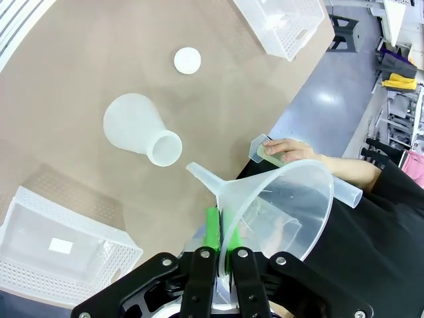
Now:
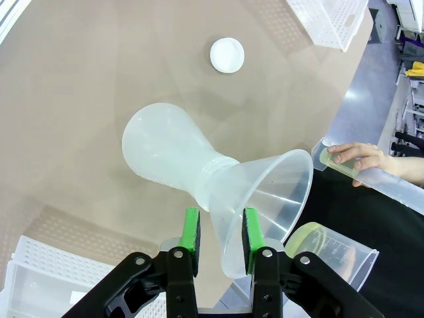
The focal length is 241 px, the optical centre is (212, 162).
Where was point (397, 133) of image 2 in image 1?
[368, 139]
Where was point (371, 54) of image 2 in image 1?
[348, 62]
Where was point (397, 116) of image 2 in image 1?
[370, 123]
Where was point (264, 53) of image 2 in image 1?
[218, 60]
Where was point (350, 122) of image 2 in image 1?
[320, 125]
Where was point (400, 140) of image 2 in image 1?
[371, 147]
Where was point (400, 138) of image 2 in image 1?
[371, 145]
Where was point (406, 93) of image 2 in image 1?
[381, 102]
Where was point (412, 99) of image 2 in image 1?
[387, 109]
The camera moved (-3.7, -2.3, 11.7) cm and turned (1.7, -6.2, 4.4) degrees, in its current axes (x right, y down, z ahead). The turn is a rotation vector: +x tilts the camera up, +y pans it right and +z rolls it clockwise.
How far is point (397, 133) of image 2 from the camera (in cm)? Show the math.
Match in image 1: (368, 139)
Lens distortion: too large to triangulate
Depth ≈ 351.0 cm
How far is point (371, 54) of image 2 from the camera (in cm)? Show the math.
Match in image 1: (348, 62)
Lens distortion: too large to triangulate
Depth ≈ 226.9 cm
